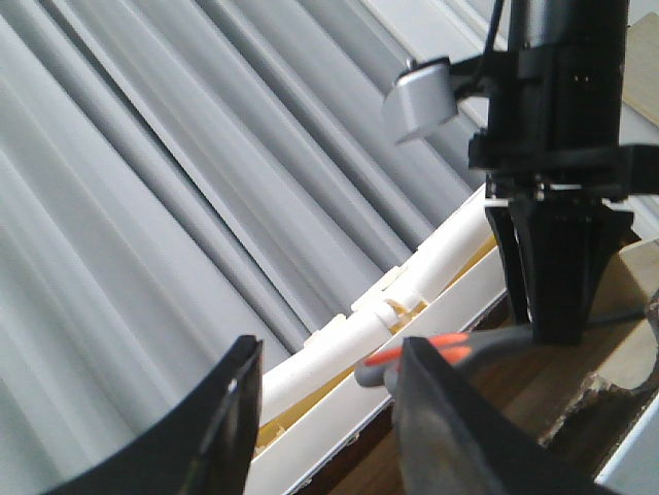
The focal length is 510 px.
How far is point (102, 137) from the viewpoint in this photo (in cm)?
90.5

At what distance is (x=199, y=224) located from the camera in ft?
2.948

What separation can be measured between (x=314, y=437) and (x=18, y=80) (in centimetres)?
91.2

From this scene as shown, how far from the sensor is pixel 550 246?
24.7cm

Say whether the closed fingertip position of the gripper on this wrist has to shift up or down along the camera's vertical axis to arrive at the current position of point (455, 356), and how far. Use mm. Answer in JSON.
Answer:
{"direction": "down", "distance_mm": 32}

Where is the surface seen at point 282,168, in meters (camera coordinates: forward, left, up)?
(0.936, 0.088, 0.107)

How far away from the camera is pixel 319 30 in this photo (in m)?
1.044

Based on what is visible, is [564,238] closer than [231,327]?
Yes

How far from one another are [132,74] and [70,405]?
59.1cm

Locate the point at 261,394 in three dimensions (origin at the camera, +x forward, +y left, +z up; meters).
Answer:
(0.113, 0.015, -0.037)

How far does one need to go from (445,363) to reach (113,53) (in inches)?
40.98

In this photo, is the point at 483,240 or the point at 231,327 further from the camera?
the point at 231,327

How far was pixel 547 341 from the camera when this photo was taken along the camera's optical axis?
0.255 m

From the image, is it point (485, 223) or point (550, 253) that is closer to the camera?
point (550, 253)

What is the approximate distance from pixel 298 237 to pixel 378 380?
0.639 m

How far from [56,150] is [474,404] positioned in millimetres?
985

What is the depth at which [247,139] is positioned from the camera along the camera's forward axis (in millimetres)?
926

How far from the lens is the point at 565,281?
0.249 m

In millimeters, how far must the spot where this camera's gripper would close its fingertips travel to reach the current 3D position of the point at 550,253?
170

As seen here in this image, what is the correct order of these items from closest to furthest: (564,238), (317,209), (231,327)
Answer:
(564,238) → (231,327) → (317,209)

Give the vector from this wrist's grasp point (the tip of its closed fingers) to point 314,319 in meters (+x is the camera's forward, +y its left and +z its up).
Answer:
(0.747, 0.026, -0.124)

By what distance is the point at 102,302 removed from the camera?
2.702 ft

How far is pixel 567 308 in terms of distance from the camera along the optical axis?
252 millimetres

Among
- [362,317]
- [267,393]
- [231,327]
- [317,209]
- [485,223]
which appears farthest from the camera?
[317,209]

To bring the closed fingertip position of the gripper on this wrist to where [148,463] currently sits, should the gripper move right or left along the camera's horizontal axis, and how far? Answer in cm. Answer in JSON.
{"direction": "left", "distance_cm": 2.2}

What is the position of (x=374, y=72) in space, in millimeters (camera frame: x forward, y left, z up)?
(1068, -92, 323)

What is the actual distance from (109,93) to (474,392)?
99.0cm
